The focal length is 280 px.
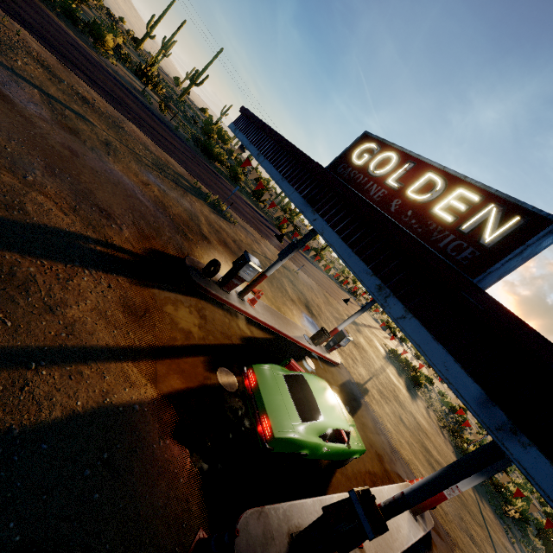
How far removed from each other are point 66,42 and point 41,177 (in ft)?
50.9

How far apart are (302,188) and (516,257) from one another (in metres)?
3.63

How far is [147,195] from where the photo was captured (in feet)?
34.6

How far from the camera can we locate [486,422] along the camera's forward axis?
217 centimetres

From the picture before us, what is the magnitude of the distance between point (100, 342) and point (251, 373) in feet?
10.4

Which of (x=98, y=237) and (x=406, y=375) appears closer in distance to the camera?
(x=98, y=237)

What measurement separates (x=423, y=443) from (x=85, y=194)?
78.3 ft

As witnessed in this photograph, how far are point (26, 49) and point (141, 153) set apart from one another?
16.2 feet

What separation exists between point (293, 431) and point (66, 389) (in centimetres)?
409

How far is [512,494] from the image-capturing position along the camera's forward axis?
3212cm

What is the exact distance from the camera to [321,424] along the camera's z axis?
6258mm

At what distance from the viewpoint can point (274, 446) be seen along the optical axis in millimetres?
5469

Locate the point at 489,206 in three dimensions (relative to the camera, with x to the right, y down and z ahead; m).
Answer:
(3.76, -1.23, 4.89)

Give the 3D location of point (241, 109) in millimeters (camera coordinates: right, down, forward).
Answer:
(-1109, -5300, 8766)

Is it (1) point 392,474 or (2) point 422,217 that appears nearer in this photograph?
(2) point 422,217

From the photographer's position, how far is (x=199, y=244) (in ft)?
37.3

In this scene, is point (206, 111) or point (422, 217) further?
point (206, 111)

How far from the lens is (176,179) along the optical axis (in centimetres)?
1460

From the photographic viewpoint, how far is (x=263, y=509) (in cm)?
487

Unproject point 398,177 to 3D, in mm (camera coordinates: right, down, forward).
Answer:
(2866, -2319, 6480)

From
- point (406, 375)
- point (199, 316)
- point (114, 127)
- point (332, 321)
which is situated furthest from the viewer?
point (406, 375)

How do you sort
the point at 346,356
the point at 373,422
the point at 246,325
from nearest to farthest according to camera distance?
the point at 246,325 < the point at 373,422 < the point at 346,356

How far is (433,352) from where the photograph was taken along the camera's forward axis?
8.54 feet
